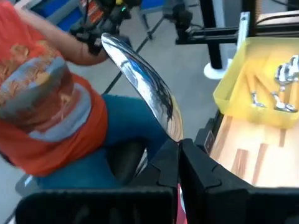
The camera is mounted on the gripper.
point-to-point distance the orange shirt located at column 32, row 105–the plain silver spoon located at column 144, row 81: 58.2 centimeters
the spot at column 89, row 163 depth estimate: 73.4 centimeters
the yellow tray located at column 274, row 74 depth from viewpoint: 53.9 centimeters
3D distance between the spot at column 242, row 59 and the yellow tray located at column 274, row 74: 9.8 centimeters
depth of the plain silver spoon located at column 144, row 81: 9.6 centimeters
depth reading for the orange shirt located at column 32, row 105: 57.8 centimeters
